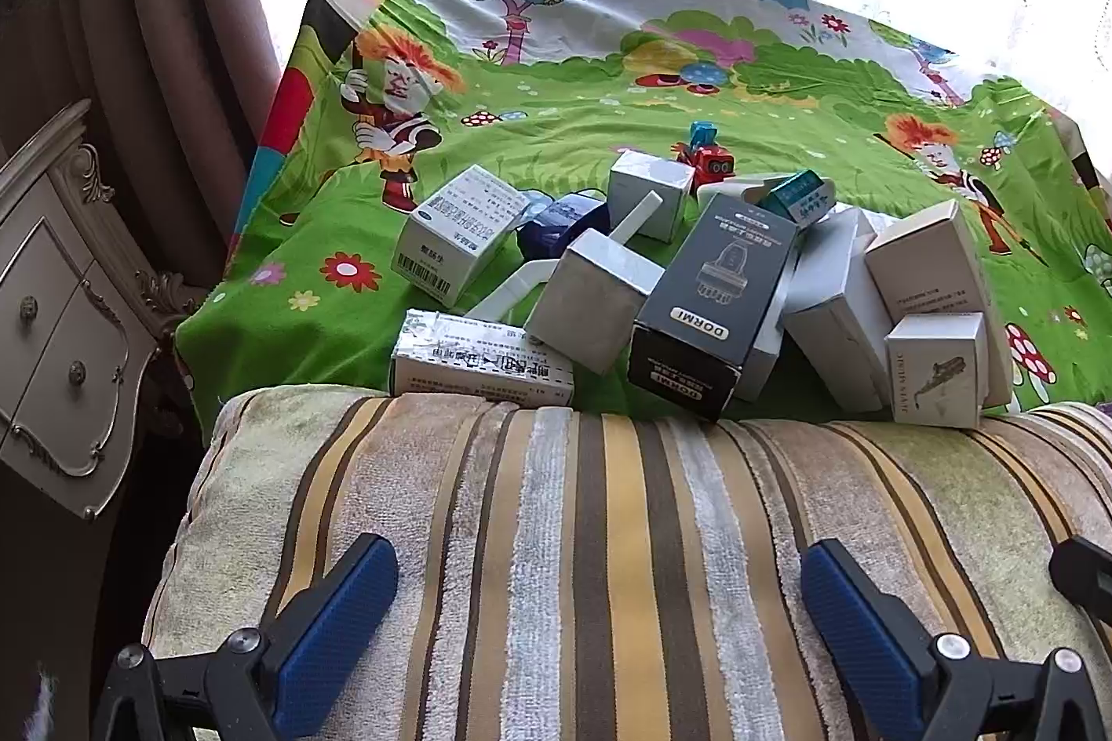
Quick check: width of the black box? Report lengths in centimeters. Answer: ~3.8 centimetres
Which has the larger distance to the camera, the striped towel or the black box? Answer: the black box
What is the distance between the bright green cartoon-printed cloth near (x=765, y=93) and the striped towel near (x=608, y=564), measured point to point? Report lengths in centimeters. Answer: ~55.8 centimetres
